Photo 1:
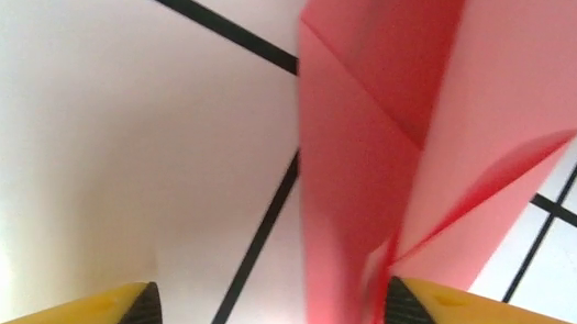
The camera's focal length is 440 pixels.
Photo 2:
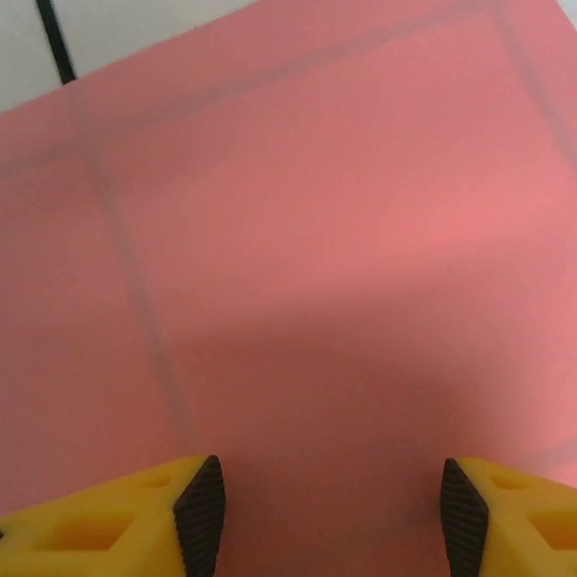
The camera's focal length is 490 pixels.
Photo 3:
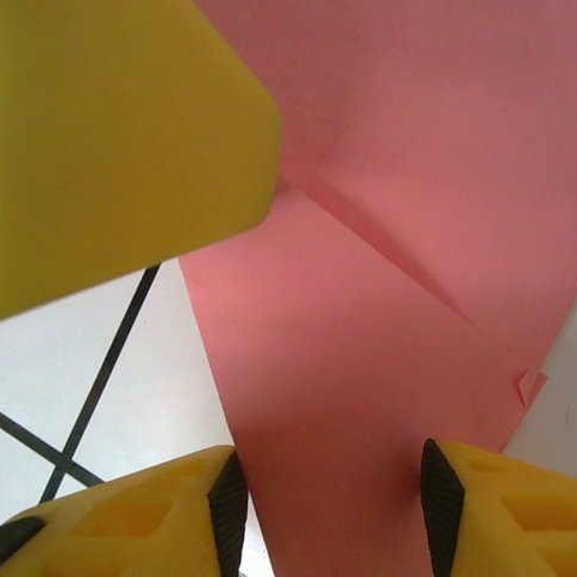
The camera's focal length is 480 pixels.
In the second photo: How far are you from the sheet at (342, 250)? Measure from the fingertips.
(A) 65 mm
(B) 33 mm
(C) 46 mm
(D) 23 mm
(C)
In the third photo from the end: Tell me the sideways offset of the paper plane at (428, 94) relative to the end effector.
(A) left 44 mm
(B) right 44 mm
(B)
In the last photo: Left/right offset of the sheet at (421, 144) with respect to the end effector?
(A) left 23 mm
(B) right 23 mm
(B)
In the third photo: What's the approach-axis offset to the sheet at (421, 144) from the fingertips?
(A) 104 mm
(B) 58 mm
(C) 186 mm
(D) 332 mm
(B)
